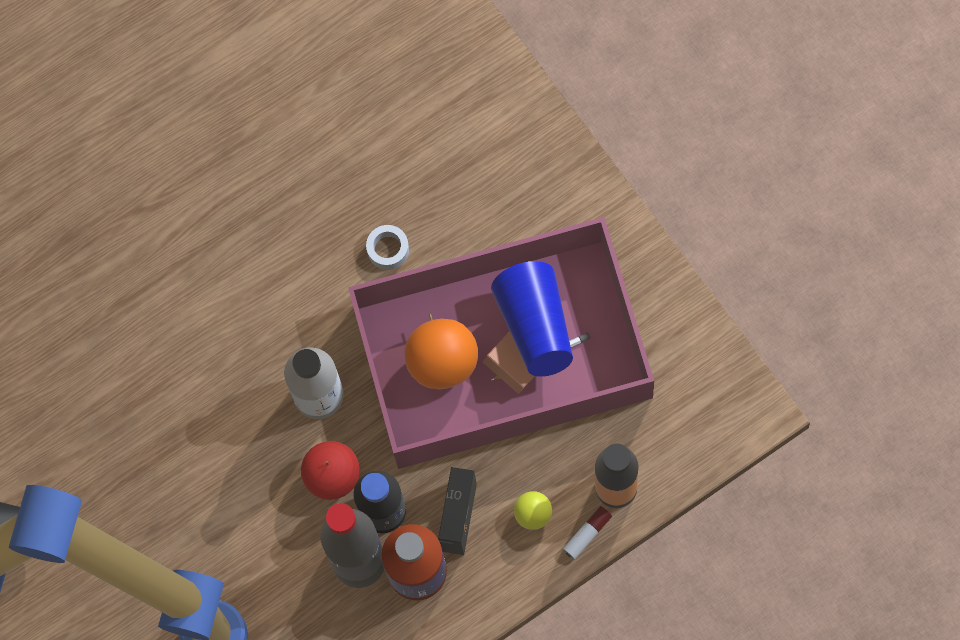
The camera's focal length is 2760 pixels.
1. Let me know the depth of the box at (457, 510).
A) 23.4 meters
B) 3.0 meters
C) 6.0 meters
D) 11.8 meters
B
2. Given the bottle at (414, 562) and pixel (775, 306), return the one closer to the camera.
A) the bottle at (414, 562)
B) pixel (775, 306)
A
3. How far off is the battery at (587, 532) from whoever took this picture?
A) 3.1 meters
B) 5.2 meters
A
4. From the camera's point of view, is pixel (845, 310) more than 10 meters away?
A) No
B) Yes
A
